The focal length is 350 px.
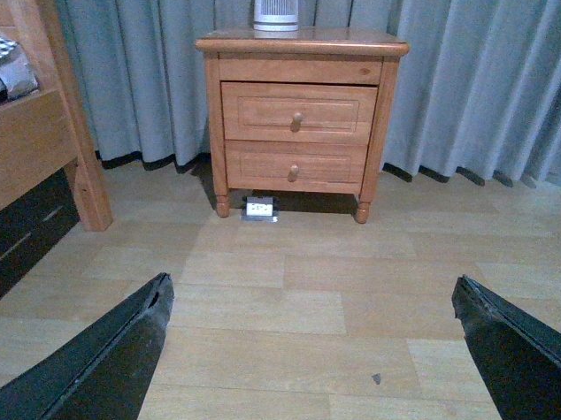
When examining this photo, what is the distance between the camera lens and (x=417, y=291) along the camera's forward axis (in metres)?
0.828

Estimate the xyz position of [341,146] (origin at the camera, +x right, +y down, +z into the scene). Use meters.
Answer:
(0.157, -0.162, 0.905)

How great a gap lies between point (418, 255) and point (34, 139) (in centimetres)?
94.0

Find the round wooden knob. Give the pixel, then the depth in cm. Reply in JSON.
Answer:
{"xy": [297, 118], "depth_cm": 87.0}

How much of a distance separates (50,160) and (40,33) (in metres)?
0.255

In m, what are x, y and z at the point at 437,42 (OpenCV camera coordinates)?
(0.446, -0.478, 1.002)

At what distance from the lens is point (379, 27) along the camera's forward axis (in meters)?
0.961

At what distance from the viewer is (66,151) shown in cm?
81.1

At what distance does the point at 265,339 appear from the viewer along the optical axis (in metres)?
0.698

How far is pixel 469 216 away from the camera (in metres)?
1.107

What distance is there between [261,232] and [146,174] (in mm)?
566

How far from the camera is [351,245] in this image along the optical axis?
97.0 cm

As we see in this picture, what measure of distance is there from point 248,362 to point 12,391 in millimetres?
647

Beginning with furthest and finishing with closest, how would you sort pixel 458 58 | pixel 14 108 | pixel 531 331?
pixel 458 58, pixel 14 108, pixel 531 331

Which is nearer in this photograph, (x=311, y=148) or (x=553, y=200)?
(x=311, y=148)

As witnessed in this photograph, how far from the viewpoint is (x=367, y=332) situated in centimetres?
72.1

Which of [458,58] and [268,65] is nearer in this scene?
[268,65]

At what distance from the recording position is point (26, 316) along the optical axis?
0.731m
